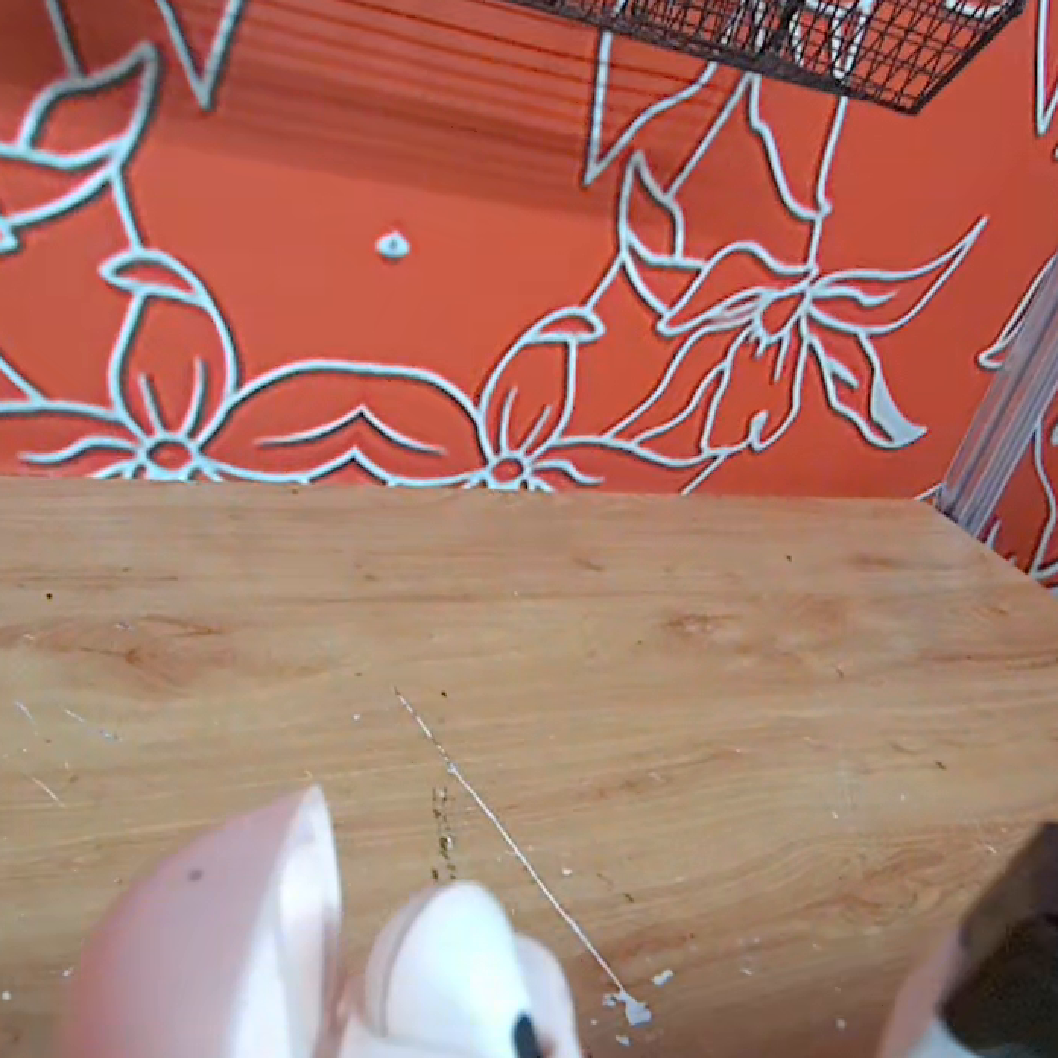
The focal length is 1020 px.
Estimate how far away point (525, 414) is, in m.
0.68
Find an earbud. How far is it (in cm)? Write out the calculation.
Pixel: (446, 993)
Endpoints: (365, 1007), (520, 969)
Apparent size = √((520 − 365)² + (1007 − 969)²) = 160 px
Physical size ≈ 1.3 cm
Depth = focal length × physical size / apparent size = 1020 × 1.3 / 160 = 8.3 cm
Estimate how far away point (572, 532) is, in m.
0.66
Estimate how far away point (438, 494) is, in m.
0.65
